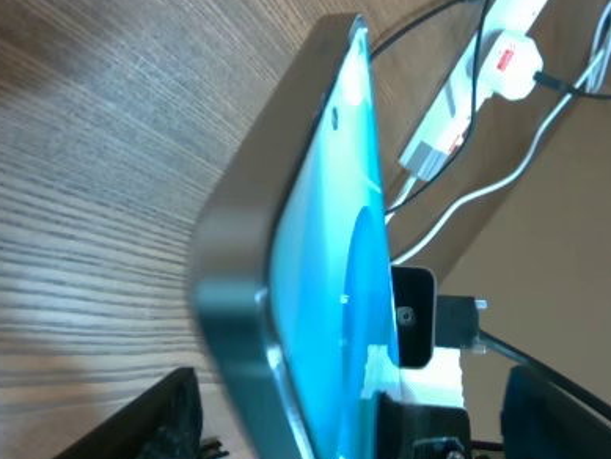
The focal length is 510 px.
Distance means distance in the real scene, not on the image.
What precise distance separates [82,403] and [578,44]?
0.711 metres

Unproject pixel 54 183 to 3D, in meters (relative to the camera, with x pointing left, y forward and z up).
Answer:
(0.110, 0.236, 0.021)

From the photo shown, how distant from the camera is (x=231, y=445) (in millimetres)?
588

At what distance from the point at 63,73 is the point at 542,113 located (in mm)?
698

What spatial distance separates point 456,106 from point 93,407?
367 mm

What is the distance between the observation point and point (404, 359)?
204 millimetres

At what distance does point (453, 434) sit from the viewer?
0.150 m

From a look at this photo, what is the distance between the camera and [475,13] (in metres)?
0.407

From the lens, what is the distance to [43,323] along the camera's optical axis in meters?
0.281

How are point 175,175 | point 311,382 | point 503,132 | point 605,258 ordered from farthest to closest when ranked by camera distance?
1. point 605,258
2. point 503,132
3. point 175,175
4. point 311,382

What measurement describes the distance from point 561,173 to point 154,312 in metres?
0.706

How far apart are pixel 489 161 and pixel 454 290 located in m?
0.257

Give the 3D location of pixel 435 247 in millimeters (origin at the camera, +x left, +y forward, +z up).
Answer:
(-185, 708, -26)

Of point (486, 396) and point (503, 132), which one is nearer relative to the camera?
point (503, 132)

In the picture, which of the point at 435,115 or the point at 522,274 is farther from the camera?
the point at 522,274

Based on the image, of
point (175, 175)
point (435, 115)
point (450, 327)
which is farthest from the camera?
point (435, 115)

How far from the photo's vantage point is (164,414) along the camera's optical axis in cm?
7.9

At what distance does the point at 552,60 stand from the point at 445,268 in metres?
0.350

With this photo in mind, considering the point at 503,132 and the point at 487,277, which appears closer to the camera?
the point at 503,132

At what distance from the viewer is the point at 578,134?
0.799 meters

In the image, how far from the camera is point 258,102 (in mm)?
294

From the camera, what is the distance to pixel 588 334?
2.430 ft

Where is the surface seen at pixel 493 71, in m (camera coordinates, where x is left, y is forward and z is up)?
(-0.157, 0.406, 0.131)
